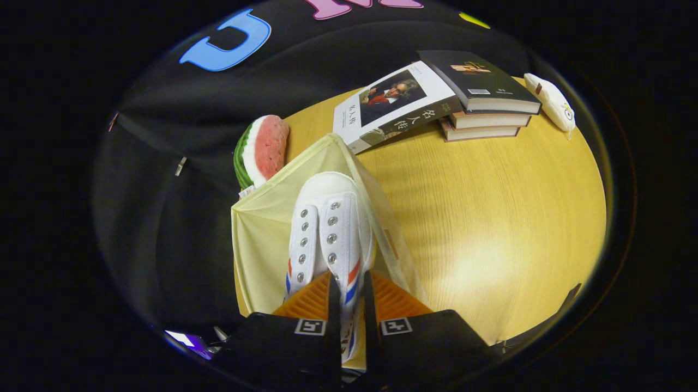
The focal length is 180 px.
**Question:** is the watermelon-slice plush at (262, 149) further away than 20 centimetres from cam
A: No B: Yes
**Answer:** B

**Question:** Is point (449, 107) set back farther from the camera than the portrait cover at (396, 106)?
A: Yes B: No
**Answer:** B

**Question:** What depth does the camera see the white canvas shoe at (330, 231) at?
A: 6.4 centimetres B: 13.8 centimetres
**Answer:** B

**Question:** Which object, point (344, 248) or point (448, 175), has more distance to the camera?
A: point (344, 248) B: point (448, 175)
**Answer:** B

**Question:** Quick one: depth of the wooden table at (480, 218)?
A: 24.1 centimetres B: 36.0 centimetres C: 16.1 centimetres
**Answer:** A

